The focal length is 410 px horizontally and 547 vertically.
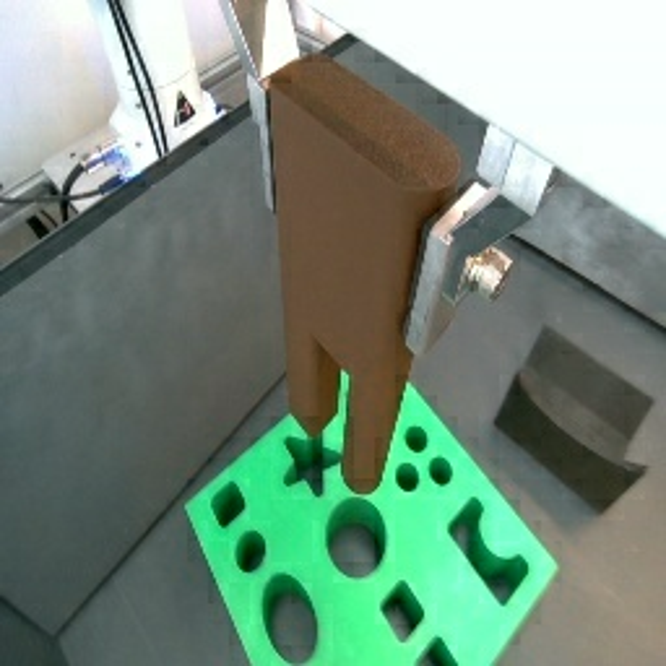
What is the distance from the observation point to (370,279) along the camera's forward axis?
131 millimetres

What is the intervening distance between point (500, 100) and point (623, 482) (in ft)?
1.310

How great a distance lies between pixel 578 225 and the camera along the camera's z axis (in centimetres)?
54.5

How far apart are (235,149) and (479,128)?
0.377m

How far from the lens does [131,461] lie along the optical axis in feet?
1.297

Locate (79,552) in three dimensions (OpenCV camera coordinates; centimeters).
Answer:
(-22.6, 15.0, 37.1)

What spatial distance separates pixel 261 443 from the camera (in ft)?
1.302

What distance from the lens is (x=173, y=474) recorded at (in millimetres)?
417

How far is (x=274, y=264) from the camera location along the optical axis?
0.480 metres

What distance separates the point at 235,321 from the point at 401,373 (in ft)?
1.058

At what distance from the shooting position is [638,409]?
42.7cm

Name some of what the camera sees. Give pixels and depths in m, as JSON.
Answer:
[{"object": "star cut-out", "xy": [318, 466], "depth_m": 0.401}, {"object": "board", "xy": [495, 607], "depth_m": 0.322}]

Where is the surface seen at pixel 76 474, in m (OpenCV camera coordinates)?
(-0.228, 0.096, 0.370)

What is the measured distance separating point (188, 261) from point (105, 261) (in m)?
0.078

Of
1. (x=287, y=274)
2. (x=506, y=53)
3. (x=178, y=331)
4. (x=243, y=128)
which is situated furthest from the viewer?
(x=243, y=128)

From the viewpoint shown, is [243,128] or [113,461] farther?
[243,128]

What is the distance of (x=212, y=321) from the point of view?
0.440 m

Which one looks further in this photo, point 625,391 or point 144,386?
point 625,391
